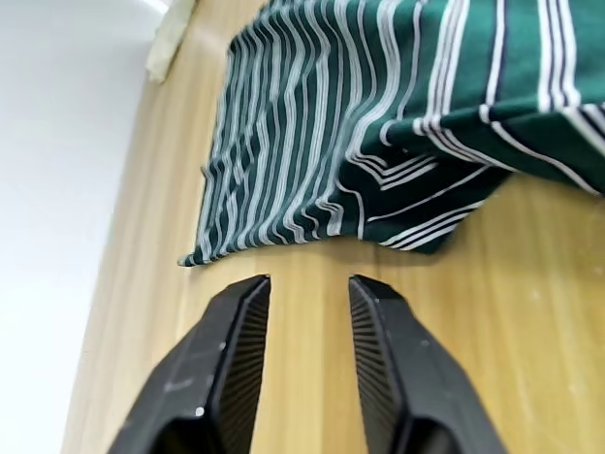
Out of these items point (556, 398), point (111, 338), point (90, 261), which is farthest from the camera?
point (90, 261)

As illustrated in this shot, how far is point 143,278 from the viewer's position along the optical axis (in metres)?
0.404

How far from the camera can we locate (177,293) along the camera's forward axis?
31.2cm

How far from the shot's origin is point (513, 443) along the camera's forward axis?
88 mm

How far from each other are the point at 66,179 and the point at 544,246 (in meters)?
0.757

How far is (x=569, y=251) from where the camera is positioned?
0.309 ft

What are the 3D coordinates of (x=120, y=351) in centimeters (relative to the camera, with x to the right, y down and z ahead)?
(-24.8, 17.0, 39.1)

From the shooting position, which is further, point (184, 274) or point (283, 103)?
point (184, 274)

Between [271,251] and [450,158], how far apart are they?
0.135m

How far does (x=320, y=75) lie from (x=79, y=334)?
63.3 cm

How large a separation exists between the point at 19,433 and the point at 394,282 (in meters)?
0.673

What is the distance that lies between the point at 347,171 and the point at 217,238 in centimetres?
17.7

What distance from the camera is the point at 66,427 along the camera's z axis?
0.489 m

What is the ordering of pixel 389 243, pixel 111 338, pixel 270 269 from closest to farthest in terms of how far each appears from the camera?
pixel 389 243, pixel 270 269, pixel 111 338

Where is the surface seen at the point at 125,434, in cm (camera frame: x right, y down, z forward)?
(-2.8, 3.3, 4.4)

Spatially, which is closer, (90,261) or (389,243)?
(389,243)

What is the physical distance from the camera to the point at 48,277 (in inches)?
21.16

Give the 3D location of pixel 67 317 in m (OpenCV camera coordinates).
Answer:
(-0.439, 0.170, 0.540)

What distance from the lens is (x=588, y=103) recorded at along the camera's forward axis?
0.076 metres

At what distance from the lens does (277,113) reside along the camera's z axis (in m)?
0.234

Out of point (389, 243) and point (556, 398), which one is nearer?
point (556, 398)

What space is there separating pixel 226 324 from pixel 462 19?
0.122m

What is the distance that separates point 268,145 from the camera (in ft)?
0.791
